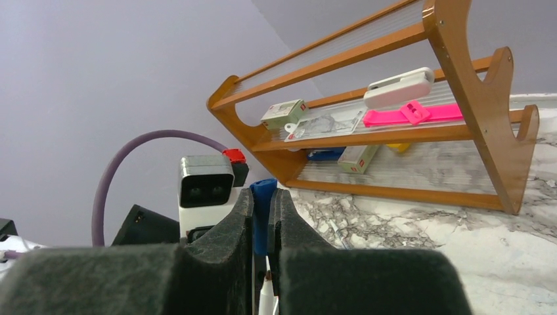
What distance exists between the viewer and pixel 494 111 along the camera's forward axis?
0.319 metres

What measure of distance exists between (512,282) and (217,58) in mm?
746

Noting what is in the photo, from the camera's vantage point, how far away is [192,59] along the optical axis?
2.406 feet

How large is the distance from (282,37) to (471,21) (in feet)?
1.639

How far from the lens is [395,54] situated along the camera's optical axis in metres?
0.620

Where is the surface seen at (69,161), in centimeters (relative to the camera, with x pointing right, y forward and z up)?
(-47.3, 63.1, -0.4)

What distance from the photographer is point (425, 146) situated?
0.553 meters

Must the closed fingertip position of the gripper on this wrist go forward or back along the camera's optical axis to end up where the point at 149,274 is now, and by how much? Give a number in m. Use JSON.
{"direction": "back", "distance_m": 0.117}

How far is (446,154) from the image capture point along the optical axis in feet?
1.664

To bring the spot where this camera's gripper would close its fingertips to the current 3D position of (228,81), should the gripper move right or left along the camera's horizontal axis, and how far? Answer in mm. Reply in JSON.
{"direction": "left", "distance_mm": 111}

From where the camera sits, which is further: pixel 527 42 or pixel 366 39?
pixel 527 42

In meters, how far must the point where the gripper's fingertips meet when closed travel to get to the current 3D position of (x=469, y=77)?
0.252

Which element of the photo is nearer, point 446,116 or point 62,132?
point 446,116

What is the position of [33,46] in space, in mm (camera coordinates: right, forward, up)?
(-508, 579, 232)

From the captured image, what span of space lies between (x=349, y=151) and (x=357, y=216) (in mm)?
148

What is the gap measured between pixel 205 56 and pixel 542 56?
2.263 feet

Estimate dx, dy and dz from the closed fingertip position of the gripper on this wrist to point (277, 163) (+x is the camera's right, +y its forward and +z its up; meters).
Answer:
(-0.001, 0.578, 0.009)

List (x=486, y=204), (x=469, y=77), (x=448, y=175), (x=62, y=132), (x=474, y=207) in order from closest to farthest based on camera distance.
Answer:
1. (x=469, y=77)
2. (x=486, y=204)
3. (x=474, y=207)
4. (x=448, y=175)
5. (x=62, y=132)

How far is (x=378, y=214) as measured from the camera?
1.698 ft

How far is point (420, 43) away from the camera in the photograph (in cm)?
55.7

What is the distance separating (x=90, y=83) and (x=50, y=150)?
16.9 cm

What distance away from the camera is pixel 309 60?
0.432m

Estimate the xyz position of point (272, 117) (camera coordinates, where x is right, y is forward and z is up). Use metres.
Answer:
(-0.017, 0.649, 0.095)

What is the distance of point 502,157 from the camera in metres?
0.334

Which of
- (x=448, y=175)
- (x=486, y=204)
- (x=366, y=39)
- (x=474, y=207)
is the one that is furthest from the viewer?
(x=448, y=175)

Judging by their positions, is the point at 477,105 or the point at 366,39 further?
the point at 366,39

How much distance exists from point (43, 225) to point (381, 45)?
75.6 cm
